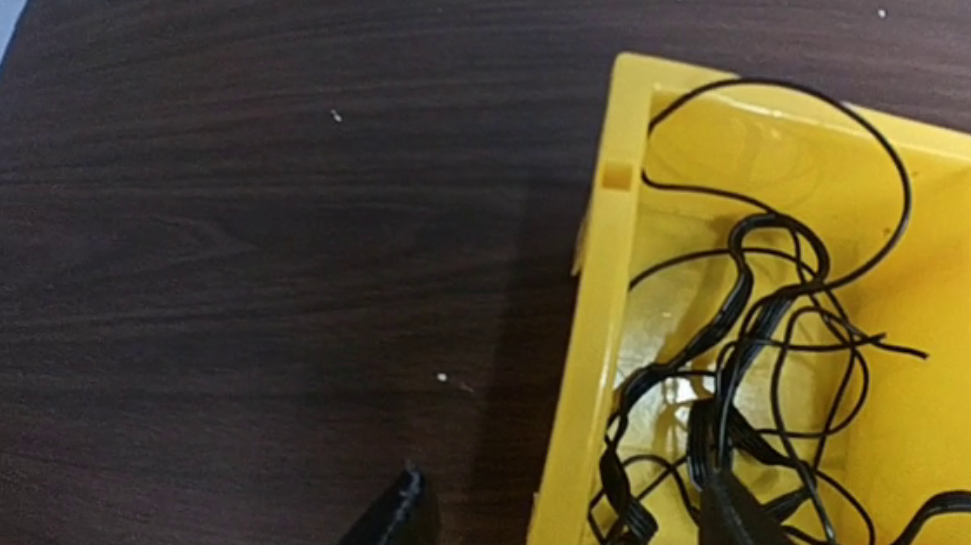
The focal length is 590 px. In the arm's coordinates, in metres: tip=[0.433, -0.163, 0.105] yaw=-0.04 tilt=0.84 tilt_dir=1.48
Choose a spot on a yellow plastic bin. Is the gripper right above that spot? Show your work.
Yellow plastic bin: at (931, 431)
Where the gripper would land: (563, 491)
Error right in the image ≈ 0.107 m
Error up in the image ≈ 0.005 m
Image right, in the arm's axes = (cos(yaw), sin(yaw)) = (cos(-0.04), sin(-0.04)) = (0.999, -0.040)
Image up, in the arm's axes = (-sin(yaw), cos(yaw)) = (0.040, 0.999)
Move = error right × image right + error up × image up = 0.107 × (0.999, -0.040) + 0.005 × (0.040, 0.999) = (0.107, 0.001) m
New position = tip + move = (0.433, -0.163) + (0.107, 0.001) = (0.540, -0.162) m
Length of the move = √(0.107² + 0.001²) = 0.107 m
Lined up (within 0.02 m)? 0.107 ≥ 0.02, so no
